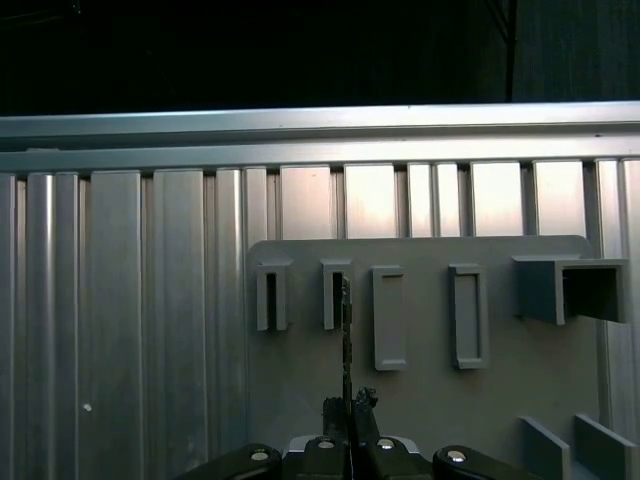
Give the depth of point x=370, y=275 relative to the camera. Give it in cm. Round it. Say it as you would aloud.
Twenty-four centimetres
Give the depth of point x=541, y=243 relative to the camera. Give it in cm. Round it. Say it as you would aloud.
Twenty-four centimetres
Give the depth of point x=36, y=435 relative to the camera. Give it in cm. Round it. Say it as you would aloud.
Twenty-four centimetres
